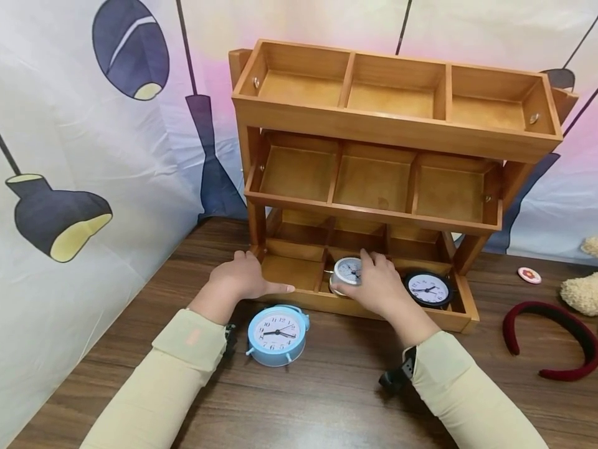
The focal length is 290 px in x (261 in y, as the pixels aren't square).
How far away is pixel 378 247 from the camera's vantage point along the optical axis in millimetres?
669

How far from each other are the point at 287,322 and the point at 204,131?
0.395 metres

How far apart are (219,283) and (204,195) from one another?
31.7 centimetres

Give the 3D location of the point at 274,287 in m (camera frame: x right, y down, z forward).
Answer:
(-0.039, 0.113, 0.480)

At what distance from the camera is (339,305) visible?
49.5 centimetres

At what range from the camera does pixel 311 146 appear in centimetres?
51.2

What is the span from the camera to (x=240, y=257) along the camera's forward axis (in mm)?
510

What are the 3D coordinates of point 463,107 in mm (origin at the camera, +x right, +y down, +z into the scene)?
(238, -187, 400)

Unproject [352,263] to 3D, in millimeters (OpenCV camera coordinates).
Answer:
(102, 83, 551)

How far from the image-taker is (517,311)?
0.496 meters

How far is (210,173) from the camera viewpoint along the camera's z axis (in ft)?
2.009

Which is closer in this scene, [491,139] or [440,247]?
[491,139]

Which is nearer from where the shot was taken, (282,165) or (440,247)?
(282,165)

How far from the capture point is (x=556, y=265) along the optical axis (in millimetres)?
634

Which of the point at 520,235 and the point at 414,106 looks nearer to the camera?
the point at 414,106

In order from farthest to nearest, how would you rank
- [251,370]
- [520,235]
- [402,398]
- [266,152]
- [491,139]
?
[520,235], [266,152], [251,370], [402,398], [491,139]

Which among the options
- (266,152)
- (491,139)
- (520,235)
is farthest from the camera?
(520,235)

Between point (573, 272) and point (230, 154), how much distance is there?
81.5 cm

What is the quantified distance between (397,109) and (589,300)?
0.527 meters

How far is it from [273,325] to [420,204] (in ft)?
1.073

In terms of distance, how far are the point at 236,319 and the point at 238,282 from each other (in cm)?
12.2

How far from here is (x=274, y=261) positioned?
24.31 inches

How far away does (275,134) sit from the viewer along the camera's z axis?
505mm
